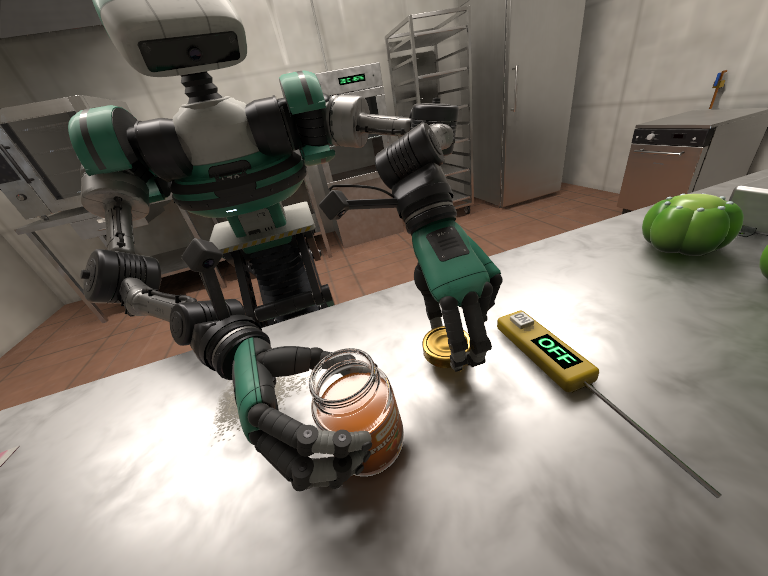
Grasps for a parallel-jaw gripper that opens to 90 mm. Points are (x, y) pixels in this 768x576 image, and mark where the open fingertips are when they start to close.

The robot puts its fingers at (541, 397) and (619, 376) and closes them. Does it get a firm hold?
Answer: Yes

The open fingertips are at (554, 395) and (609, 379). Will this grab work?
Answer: Yes

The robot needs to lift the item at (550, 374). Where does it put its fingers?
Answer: [[555, 395], [603, 374]]

